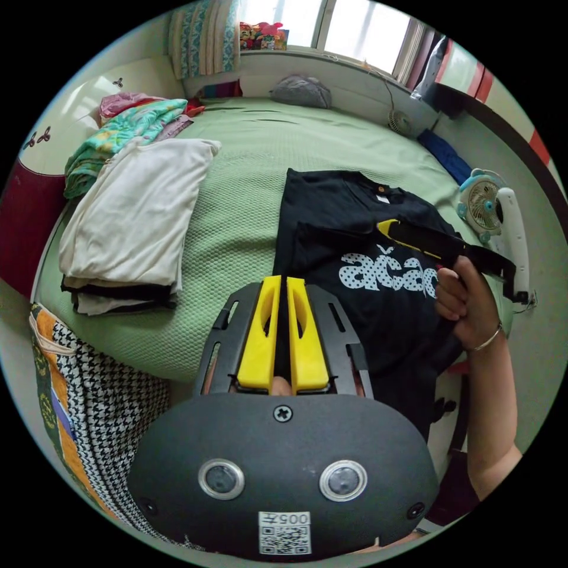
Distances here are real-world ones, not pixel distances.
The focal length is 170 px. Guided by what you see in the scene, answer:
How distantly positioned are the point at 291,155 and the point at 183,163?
33.4 cm

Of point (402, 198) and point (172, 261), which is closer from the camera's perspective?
point (172, 261)

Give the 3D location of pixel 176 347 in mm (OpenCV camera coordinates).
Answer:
(-196, 103, 248)

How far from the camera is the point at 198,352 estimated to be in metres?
0.255

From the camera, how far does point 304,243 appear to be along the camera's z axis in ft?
1.053

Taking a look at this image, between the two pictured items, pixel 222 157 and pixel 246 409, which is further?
pixel 222 157

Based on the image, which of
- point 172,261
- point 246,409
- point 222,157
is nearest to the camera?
point 246,409

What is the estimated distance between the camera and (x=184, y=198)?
235mm

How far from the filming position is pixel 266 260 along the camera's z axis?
1.026 ft

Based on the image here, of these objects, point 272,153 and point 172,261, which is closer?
point 172,261

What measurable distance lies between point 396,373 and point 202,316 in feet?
1.215

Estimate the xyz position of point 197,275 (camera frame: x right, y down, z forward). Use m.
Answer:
(-0.169, -0.027, 0.287)

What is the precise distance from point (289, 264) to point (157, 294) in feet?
0.801

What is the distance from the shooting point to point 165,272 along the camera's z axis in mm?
214

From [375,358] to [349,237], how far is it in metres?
0.252

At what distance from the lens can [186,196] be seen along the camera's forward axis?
0.238 metres

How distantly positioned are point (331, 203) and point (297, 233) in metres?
0.143

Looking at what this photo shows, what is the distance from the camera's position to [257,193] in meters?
0.354

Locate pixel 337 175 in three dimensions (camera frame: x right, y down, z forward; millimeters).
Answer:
(152, -342, 416)

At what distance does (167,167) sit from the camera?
230 millimetres

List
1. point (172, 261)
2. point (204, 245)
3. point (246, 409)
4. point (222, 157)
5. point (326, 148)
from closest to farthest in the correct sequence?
point (246, 409) < point (172, 261) < point (204, 245) < point (222, 157) < point (326, 148)

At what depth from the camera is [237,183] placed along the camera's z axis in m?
0.351

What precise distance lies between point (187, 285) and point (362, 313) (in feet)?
1.095
